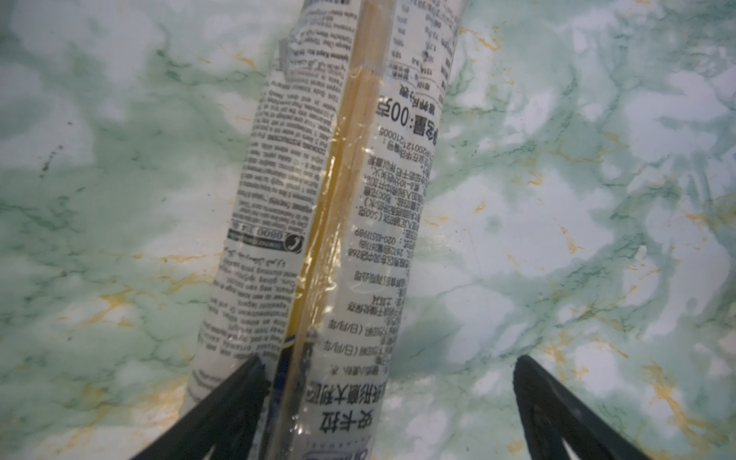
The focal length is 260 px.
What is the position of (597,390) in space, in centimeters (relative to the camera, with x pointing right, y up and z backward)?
(12.3, -9.2, -15.1)

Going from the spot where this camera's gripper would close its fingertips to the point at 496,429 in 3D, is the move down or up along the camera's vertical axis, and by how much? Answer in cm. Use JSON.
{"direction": "down", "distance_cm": 5.4}

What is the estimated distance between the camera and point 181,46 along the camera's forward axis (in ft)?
0.405

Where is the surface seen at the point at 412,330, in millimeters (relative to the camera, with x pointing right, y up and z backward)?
(14, -53, -135)

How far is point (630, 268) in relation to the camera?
0.160 meters

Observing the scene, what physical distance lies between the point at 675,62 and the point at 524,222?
0.159 metres

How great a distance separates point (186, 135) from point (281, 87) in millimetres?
59

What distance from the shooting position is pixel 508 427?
0.141 meters

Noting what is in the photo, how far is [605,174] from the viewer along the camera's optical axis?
16.1 cm

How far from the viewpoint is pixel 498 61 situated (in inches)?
6.01

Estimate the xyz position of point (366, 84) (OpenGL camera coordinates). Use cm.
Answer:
(-0.8, 5.1, -10.3)

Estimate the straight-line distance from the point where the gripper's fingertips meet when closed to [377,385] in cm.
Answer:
1.9

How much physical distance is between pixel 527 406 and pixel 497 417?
0.076m

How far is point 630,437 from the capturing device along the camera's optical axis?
0.153 m

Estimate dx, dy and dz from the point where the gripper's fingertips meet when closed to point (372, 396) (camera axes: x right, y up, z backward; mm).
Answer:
(-5, -16, -12)

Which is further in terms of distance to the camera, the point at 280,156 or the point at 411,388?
the point at 411,388

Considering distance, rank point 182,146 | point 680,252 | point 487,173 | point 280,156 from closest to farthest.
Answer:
point 280,156
point 182,146
point 487,173
point 680,252

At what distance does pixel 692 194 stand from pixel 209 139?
29.3 cm

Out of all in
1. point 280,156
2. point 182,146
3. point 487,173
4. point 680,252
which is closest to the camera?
point 280,156

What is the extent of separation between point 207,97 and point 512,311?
188 mm

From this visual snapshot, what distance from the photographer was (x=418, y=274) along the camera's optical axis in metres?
0.137

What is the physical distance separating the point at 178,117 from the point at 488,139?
0.159 m

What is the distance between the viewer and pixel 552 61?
0.522 ft

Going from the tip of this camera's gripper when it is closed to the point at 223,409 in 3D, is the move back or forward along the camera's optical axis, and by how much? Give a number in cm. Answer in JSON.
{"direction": "back", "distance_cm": 1.8}

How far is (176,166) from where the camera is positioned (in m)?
0.120

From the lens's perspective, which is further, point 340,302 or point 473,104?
point 473,104

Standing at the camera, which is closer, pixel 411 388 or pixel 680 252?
pixel 411 388
